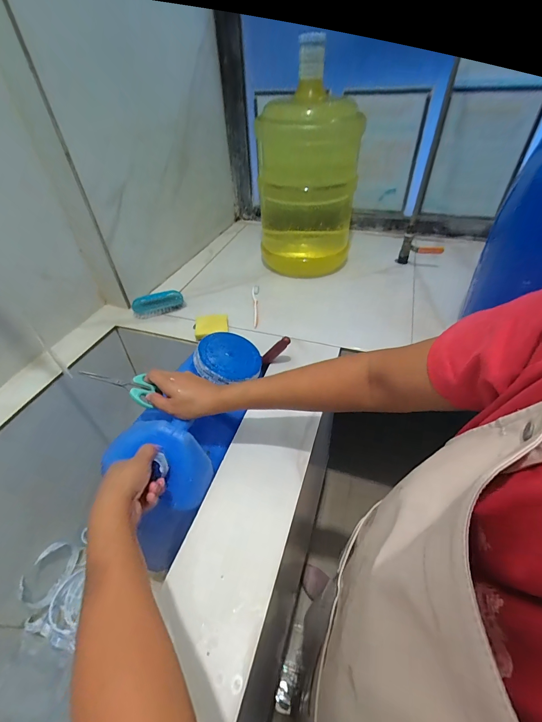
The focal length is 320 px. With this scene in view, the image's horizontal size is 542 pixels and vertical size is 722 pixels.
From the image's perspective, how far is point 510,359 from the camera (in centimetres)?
22.8

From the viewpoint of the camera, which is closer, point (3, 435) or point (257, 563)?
point (257, 563)

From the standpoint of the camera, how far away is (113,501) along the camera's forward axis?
305 mm

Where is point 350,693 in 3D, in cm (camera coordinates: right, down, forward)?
(6.2, 26.0, 25.1)

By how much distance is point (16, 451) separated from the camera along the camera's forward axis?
0.63 metres

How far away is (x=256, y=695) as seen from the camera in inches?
33.49

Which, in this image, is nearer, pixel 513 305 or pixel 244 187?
pixel 513 305

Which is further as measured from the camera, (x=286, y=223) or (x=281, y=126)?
(x=286, y=223)

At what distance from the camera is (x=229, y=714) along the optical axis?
31.2cm

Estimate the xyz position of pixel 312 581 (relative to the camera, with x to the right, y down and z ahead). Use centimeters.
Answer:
(14.3, 76.0, 110.6)

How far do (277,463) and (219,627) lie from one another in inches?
8.24

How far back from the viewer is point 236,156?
1022 millimetres

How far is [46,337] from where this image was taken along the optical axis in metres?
0.68

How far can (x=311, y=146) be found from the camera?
2.492 feet

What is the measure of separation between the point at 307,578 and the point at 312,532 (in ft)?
0.52

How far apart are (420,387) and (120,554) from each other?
1.025 ft

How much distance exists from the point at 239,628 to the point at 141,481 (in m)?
0.20

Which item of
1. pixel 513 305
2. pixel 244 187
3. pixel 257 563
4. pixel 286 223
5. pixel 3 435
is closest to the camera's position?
pixel 513 305

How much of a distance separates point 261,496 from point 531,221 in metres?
0.59

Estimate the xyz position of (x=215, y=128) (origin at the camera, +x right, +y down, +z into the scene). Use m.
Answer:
(-0.161, -0.680, 0.936)

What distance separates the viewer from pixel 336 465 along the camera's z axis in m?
1.48

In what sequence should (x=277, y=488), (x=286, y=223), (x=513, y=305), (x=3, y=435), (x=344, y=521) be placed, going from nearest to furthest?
(x=513, y=305) < (x=277, y=488) < (x=3, y=435) < (x=286, y=223) < (x=344, y=521)

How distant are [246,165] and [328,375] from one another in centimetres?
92.8
